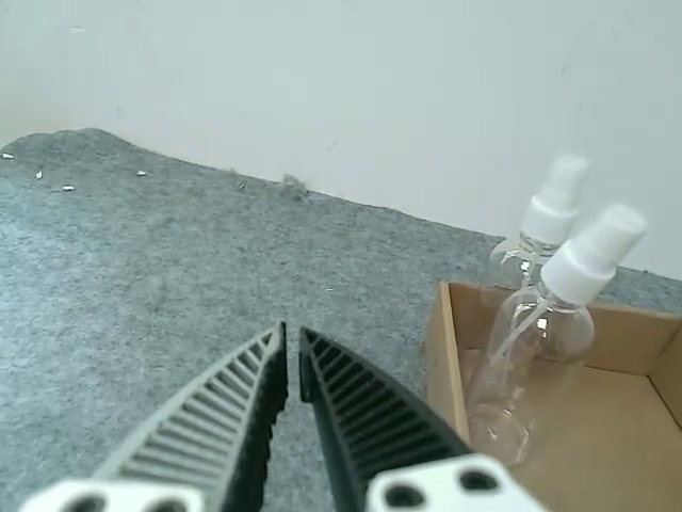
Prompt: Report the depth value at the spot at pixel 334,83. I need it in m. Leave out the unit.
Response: 0.481

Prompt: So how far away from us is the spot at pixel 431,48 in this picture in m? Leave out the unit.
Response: 0.436

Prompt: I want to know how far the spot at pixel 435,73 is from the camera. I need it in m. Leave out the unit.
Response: 0.448

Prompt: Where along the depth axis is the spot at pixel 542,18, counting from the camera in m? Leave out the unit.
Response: 0.396

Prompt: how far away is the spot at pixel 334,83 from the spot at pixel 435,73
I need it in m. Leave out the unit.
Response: 0.099

